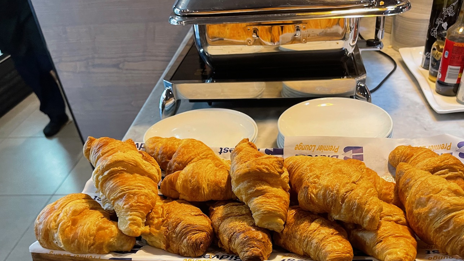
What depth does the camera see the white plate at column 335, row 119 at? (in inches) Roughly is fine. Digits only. 33
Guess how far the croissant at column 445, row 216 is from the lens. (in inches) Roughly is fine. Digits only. 21
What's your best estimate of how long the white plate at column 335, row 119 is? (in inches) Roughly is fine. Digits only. 8
